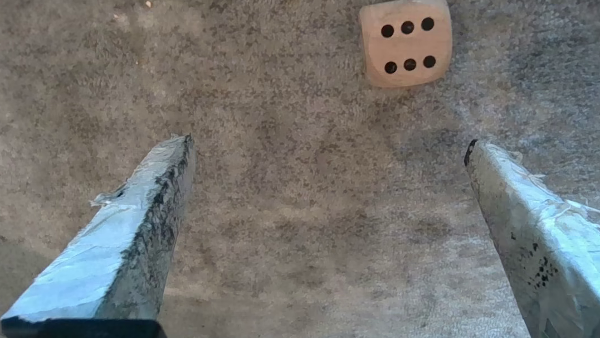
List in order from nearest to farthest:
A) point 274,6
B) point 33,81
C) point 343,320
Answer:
point 274,6 → point 33,81 → point 343,320

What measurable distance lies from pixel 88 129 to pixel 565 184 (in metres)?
0.408

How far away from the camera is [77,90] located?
30.8 centimetres

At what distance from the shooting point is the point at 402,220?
31.9cm

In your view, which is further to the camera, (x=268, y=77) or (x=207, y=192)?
(x=207, y=192)

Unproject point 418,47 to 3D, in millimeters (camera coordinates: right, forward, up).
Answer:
(72, 218, 73)

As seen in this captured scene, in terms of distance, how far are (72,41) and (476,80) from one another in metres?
0.320

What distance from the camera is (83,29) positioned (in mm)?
287

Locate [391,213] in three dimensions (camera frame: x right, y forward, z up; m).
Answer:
(0.081, 0.318, -0.040)

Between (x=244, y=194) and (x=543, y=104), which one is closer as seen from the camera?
(x=543, y=104)

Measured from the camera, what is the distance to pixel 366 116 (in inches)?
11.30

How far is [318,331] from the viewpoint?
0.384 m

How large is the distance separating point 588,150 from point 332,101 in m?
0.202

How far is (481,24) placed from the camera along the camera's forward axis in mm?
252

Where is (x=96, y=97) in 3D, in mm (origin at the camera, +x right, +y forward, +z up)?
(-175, 308, 61)

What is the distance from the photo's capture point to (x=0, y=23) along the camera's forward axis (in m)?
0.293

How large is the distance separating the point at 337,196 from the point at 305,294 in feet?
0.387

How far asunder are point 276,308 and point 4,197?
0.300m

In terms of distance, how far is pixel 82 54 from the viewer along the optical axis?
29.5 cm

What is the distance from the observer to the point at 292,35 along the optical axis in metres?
0.270

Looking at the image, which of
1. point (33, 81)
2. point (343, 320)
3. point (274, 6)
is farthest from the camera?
point (343, 320)

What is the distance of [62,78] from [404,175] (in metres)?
0.302

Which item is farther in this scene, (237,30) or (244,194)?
(244,194)
